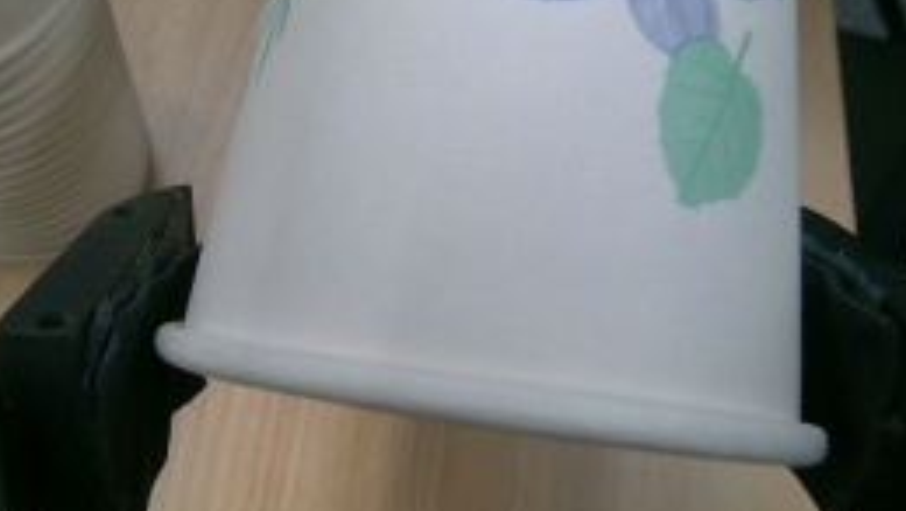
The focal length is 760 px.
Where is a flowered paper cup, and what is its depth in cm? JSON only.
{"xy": [501, 243], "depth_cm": 6.5}
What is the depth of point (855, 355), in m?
0.079
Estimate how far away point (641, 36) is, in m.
0.068
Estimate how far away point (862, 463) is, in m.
0.076
